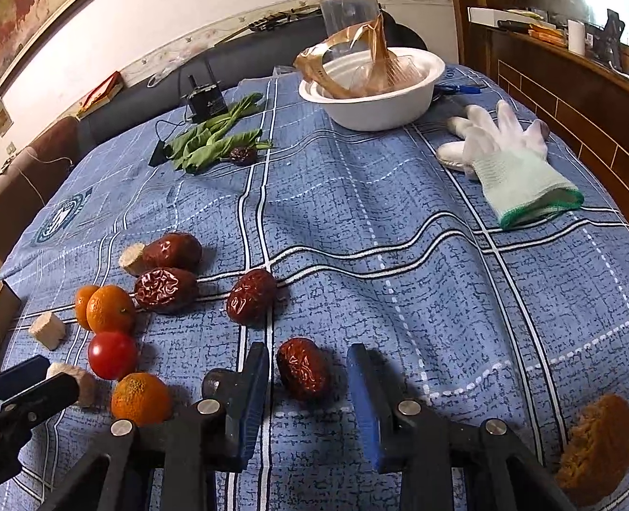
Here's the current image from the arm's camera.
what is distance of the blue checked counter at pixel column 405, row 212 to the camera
7.0 inches

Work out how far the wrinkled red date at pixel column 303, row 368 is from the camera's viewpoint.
4.5 inches

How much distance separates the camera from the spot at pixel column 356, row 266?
6.4 inches

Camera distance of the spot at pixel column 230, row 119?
14.7 inches

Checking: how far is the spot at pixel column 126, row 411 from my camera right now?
4.0 inches

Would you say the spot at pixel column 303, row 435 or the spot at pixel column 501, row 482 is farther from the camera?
The spot at pixel column 303, row 435

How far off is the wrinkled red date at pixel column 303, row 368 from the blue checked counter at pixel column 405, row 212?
4.5 inches

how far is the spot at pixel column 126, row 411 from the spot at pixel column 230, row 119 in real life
14.9 inches

